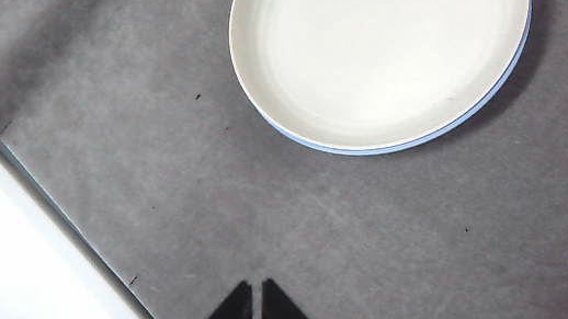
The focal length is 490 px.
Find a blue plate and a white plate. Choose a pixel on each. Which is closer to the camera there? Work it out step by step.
Blue plate: at (509, 65), depth ~ 29.9 cm
White plate: at (377, 27), depth ~ 36.2 cm
Comparison: 29.9 < 36.2
Closer to the camera: blue plate
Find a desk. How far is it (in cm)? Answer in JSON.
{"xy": [422, 277], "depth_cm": 30.9}
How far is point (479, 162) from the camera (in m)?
0.316
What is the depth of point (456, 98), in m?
0.321
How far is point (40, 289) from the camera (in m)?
0.407
